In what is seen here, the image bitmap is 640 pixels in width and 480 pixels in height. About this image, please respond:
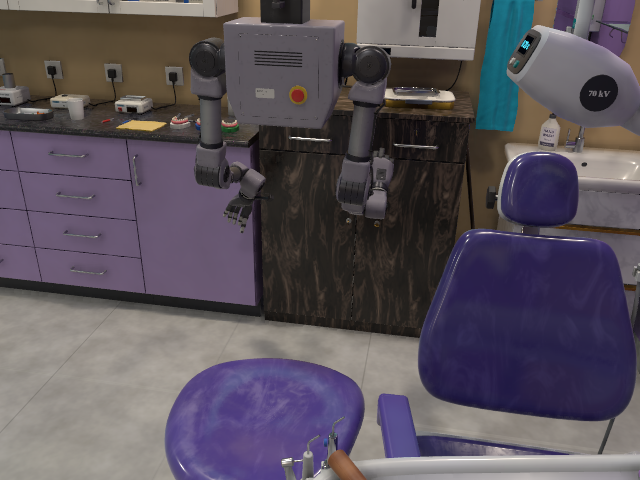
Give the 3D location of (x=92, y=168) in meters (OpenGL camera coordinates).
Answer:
(-0.952, 0.299, -2.472)

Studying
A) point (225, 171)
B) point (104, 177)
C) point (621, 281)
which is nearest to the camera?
point (621, 281)

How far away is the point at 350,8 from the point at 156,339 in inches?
64.54

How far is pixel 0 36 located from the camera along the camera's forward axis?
111.52 inches

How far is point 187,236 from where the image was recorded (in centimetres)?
253.0

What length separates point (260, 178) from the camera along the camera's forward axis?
2.099 meters

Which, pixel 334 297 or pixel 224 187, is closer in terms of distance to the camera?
pixel 224 187

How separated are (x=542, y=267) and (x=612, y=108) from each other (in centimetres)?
43.0

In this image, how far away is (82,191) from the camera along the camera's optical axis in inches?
99.54

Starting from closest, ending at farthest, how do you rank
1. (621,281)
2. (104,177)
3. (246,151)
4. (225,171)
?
(621,281), (225,171), (246,151), (104,177)

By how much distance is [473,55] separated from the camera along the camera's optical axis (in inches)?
89.85

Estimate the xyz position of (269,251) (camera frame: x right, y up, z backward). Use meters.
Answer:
(-0.216, -0.049, -2.524)

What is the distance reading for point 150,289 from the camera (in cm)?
268.4

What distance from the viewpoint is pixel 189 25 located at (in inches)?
104.34

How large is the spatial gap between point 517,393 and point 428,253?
3.239 feet

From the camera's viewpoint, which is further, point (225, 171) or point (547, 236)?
point (225, 171)

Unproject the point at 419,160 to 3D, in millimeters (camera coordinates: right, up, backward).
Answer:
(379, 303, -2248)

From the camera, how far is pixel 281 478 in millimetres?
1213

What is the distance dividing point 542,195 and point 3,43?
8.651 ft

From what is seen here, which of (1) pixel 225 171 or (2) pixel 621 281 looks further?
(1) pixel 225 171

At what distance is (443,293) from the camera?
146.7 centimetres

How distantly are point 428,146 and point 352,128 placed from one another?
639 millimetres

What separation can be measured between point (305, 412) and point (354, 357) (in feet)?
3.528
